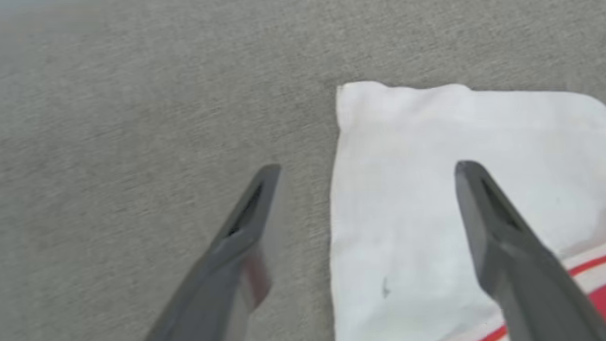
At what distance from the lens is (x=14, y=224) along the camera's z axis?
0.227 meters

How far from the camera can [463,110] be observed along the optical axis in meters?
0.189

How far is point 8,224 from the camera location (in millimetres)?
228

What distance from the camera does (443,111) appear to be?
0.190 meters

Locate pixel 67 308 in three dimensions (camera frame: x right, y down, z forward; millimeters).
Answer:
(-105, 61, 217)

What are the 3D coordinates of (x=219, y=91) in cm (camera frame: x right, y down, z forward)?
(-4.0, -4.0, 21.4)

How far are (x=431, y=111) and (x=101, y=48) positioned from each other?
0.173 m

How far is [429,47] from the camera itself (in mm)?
197

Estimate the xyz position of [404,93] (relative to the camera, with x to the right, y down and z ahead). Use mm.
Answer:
(48, -37, 196)

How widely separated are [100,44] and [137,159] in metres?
0.067

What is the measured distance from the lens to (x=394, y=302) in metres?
0.188

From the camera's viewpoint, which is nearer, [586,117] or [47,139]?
[586,117]

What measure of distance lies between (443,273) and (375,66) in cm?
10.0

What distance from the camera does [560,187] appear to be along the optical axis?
0.579 feet

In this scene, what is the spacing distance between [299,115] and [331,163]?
0.093 ft

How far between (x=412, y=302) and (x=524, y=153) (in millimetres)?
83

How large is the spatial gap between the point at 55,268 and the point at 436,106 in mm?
192

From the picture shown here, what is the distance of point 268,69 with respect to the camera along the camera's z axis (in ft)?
0.693

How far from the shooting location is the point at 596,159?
175mm
